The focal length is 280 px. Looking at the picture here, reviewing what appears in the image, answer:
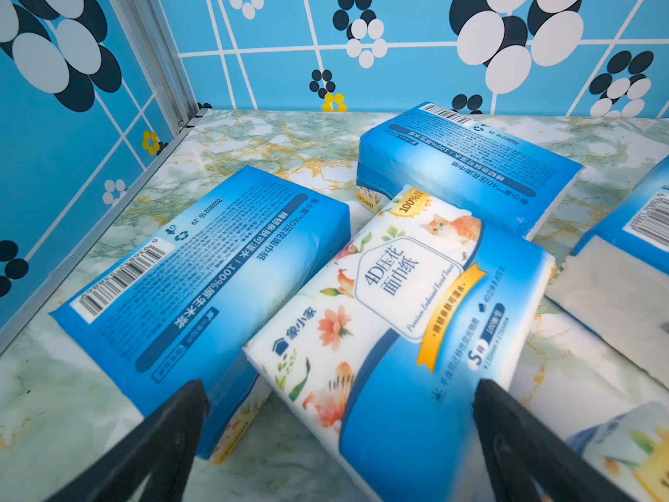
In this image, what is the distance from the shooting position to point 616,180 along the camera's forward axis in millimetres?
279

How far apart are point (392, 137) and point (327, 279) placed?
0.13m

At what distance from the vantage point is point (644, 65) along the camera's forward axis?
0.35 metres

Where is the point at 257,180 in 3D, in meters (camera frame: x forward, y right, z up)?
(0.184, -0.050, 0.044)

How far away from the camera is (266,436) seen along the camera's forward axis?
157 millimetres

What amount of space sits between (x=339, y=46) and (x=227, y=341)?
392 millimetres

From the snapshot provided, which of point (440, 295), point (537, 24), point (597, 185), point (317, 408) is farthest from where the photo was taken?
point (537, 24)

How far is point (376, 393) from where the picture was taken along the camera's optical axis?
0.10 m

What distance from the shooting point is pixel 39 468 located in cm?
15.1

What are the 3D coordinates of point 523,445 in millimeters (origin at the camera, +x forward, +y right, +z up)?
(68, 44, -42)

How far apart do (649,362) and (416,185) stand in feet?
0.54

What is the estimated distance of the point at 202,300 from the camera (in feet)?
0.42

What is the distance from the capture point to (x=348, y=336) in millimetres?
116

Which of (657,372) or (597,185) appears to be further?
(597,185)

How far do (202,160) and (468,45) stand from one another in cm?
36.4

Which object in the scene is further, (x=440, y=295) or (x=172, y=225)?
(x=172, y=225)

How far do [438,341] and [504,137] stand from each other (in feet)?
0.56

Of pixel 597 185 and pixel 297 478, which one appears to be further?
pixel 597 185

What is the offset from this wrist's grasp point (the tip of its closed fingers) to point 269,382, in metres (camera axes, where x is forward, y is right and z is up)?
(0.017, -0.026, -0.004)

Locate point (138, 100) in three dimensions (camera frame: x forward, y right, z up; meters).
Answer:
(0.367, -0.264, 0.191)

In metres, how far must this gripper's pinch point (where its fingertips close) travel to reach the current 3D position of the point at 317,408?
0.01

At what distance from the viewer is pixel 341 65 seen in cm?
38.6

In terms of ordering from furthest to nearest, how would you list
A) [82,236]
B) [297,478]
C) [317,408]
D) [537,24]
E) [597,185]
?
[537,24], [82,236], [597,185], [297,478], [317,408]

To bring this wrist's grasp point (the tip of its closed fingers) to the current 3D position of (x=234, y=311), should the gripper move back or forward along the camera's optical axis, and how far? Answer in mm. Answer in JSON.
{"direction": "forward", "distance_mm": 28}

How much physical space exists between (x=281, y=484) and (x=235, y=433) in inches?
1.28

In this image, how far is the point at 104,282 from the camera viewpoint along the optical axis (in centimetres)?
13.7

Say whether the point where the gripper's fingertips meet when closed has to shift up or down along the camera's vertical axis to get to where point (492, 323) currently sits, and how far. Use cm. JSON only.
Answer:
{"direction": "up", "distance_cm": 1.8}
